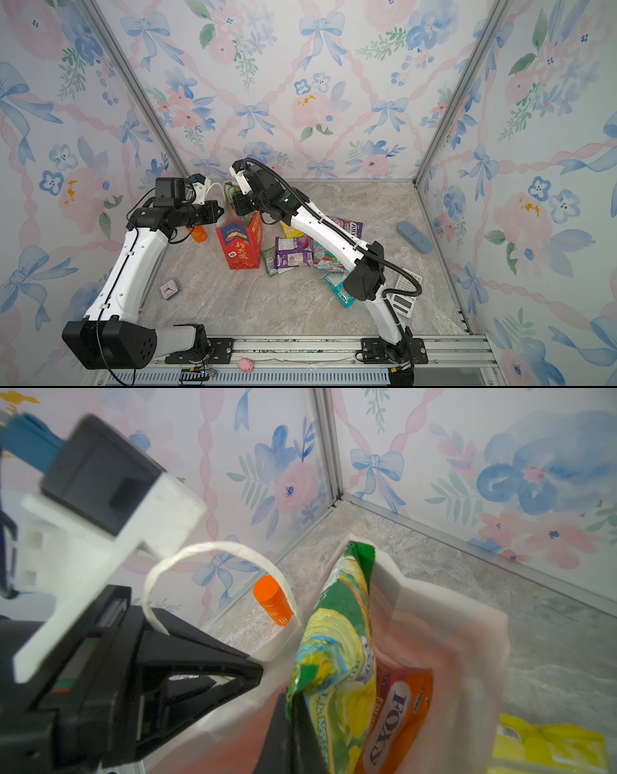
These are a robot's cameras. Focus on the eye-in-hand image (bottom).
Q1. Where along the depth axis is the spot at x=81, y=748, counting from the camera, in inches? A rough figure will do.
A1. 3 inches from the camera.

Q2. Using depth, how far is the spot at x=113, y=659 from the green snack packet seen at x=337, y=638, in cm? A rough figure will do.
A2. Roughly 10 centimetres in a straight line.

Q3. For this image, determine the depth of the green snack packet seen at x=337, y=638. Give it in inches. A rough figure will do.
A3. 4 inches from the camera.

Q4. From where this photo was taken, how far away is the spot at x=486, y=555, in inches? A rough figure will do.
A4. It's roughly 16 inches from the lens.

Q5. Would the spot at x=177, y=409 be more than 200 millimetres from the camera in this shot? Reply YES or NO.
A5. YES

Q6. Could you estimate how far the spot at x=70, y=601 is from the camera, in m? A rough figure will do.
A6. That's 0.08 metres.

